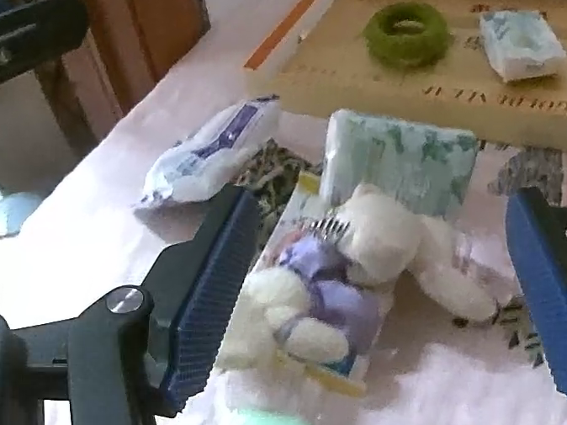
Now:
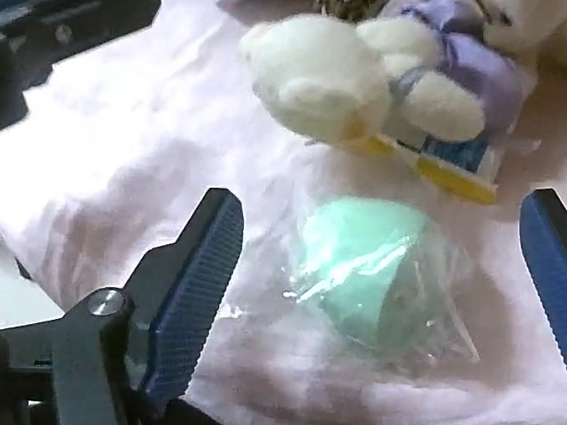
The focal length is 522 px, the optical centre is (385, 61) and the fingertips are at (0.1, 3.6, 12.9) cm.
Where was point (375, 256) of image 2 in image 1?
out of view
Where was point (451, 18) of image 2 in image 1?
[318, 269]
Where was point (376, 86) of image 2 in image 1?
[262, 339]
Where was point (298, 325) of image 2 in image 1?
out of view
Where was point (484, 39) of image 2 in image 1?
[347, 278]
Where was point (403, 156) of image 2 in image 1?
[293, 366]
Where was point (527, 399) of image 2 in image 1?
out of view
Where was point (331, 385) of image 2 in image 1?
out of view
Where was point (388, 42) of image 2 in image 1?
[270, 297]
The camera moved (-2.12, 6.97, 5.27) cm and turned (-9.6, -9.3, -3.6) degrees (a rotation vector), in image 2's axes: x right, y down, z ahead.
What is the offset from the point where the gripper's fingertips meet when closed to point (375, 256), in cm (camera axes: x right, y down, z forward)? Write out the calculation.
Match in image 1: out of view, so can't triangulate
Depth by eye ~ 12.4 cm
Right of the camera ~ -0.3 cm
Down from the camera ~ 4.9 cm
Offset = (right, down, depth) - fingertips = (-0.3, 4.9, 12.4) - (0.1, 3.6, 12.9) = (-0.4, 1.3, -0.5) cm
Between the fingers? maybe
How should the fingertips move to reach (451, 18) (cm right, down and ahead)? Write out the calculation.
Match in image 1: (318, 269)
Lens distortion: too large to triangulate
Depth by eye ~ 18.4 cm
Right of the camera = (x - centre x) * depth / focal length = (451 - 385) * 18.4 / 522 = 2.3 cm
Down from the camera = (y - centre y) * depth / focal length = (18 - 61) * 18.4 / 522 = -1.5 cm
Offset = (right, down, depth) - fingertips = (2.3, -1.5, 18.4) - (0.1, 3.6, 12.9) = (2.2, -5.1, 5.5) cm
Between the fingers? no
